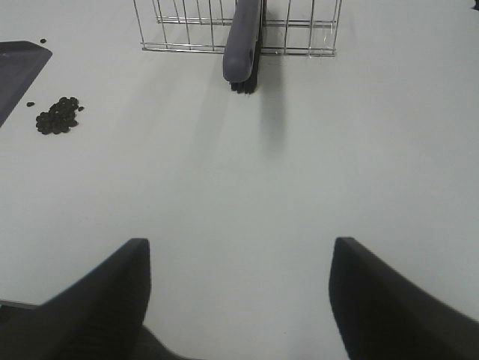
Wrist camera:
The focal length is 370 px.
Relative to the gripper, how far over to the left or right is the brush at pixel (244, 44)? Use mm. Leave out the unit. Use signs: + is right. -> +10
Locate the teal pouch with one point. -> not found
